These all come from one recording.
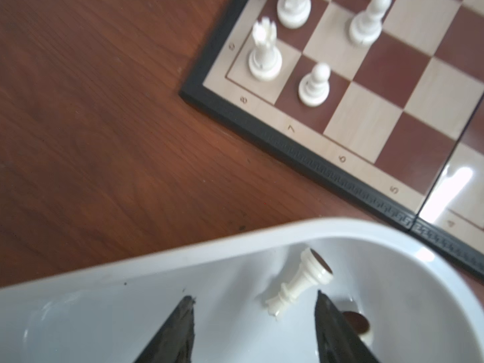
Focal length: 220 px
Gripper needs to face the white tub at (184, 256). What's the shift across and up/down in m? Left by 0.023 metres, then up by 0.033 metres.
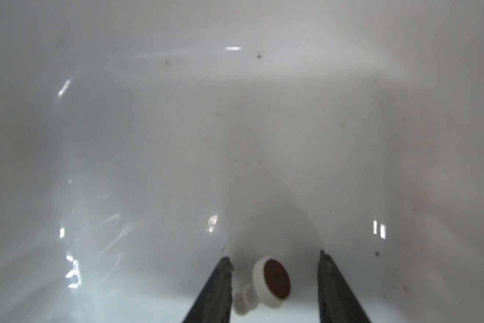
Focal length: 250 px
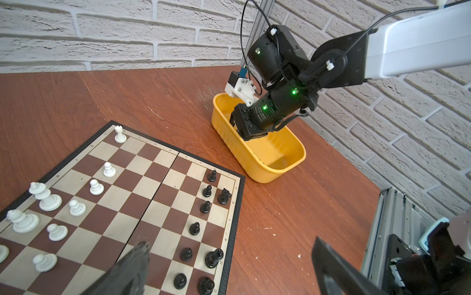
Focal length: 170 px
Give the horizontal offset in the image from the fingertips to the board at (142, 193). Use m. Left by 0.139 metres.
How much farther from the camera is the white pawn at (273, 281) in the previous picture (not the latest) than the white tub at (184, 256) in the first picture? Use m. 0.021 metres.
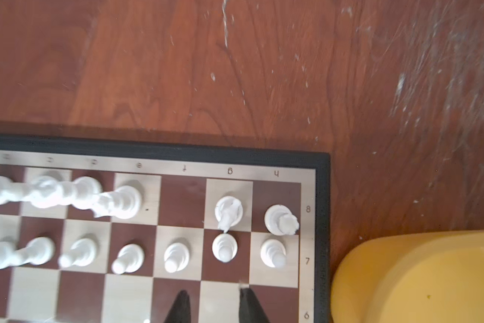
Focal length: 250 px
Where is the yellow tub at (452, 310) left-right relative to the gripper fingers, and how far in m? Right by 0.163 metres.
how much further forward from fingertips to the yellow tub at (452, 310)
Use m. 0.046 metres.
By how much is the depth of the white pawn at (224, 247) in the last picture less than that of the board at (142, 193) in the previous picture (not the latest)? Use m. 0.106 metres.
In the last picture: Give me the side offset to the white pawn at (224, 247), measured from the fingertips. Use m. Right by 0.008 metres.
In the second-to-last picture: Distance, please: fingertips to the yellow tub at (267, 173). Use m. 0.263 metres.
